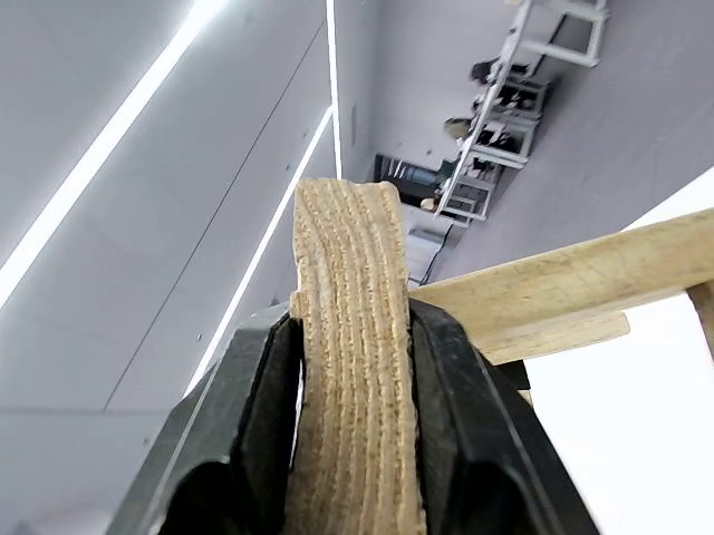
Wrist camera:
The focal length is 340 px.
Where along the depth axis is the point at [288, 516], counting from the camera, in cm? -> around 6.6 cm
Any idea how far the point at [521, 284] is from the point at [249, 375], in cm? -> around 8.5 cm
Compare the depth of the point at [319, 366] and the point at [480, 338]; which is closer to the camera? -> the point at [319, 366]
